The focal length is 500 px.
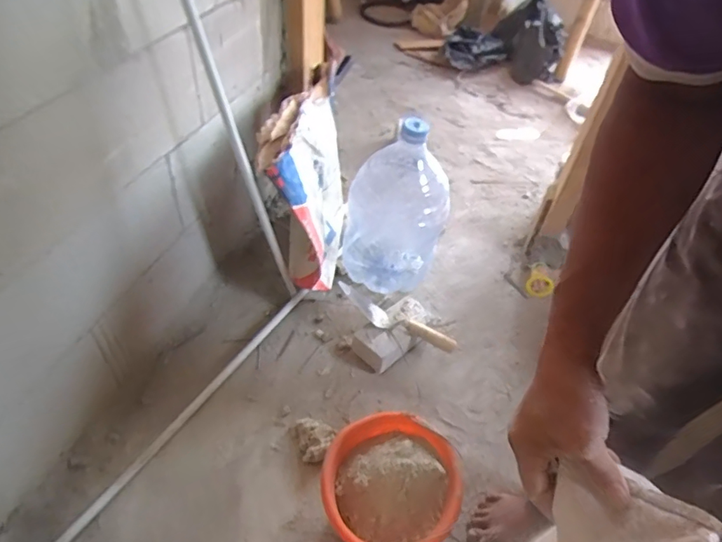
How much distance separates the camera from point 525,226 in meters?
1.508

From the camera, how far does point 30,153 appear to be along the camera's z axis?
26.31 inches

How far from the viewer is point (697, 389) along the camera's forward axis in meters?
0.573

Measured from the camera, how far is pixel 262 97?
1214mm

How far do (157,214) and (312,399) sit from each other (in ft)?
1.599

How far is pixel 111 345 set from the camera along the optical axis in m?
0.966

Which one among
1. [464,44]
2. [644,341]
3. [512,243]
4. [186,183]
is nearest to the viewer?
[644,341]

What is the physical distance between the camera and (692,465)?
59.8 centimetres

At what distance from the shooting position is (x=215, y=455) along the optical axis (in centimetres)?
97.0

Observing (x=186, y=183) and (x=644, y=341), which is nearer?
(x=644, y=341)

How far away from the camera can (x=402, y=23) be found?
229.1cm

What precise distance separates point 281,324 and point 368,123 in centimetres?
91.8

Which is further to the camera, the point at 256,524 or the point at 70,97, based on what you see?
the point at 256,524

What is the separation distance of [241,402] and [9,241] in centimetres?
53.3

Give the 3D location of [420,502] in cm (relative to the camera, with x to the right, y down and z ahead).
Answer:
(10.1, 38.8, 83.4)

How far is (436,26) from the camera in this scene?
215.7 centimetres

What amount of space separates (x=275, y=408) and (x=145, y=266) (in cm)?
38.6

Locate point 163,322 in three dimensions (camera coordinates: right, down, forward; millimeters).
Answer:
(-420, 111, 1090)

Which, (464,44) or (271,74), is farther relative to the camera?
(464,44)

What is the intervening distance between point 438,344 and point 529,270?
1.196 feet

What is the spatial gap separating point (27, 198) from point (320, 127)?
0.650m

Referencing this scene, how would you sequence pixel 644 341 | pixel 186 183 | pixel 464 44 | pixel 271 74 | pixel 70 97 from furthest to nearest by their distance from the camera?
pixel 464 44 → pixel 271 74 → pixel 186 183 → pixel 70 97 → pixel 644 341

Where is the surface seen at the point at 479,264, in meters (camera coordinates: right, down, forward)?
(0.335, -0.017, 1.389)
